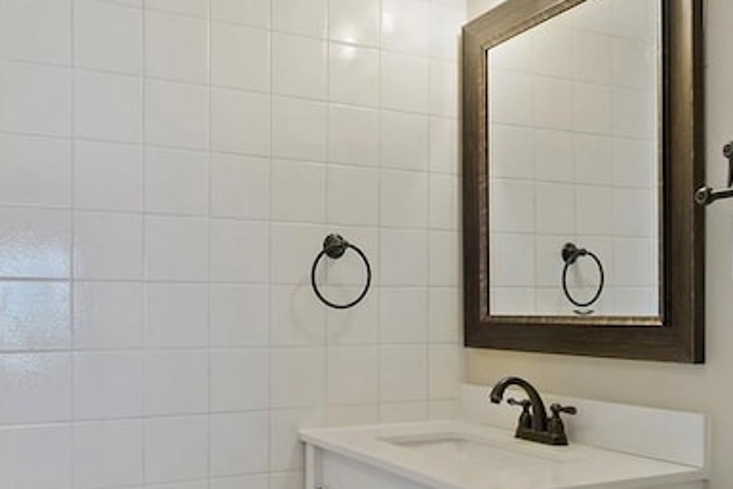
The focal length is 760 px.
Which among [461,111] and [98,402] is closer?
[98,402]

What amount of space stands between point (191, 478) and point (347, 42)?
3.63 feet

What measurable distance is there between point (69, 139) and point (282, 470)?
0.88 meters

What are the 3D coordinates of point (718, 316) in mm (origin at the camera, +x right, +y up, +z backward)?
(637, -134, -1404)

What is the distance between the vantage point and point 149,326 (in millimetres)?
1629

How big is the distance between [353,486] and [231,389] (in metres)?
0.36

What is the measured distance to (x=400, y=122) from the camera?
77.4 inches

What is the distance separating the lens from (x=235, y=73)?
177 centimetres

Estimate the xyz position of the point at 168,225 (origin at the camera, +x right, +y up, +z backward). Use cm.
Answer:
(-44, 4, -167)

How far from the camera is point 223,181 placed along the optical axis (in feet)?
5.69

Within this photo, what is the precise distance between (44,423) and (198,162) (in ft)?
2.15

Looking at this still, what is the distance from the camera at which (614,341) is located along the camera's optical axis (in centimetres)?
159

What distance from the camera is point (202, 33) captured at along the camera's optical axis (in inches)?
68.7

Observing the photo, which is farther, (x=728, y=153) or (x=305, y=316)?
(x=305, y=316)

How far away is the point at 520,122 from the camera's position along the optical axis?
1.88 metres

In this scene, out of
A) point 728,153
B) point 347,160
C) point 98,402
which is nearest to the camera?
point 728,153

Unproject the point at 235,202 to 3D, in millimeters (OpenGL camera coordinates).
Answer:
(-303, 95, -1744)

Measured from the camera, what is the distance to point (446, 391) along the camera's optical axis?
1.98 metres

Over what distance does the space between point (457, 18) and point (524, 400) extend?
40.2 inches

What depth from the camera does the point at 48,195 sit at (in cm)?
156

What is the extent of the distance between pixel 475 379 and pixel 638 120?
77cm

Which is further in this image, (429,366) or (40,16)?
(429,366)

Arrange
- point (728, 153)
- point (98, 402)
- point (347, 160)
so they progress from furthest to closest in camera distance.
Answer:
point (347, 160) → point (98, 402) → point (728, 153)
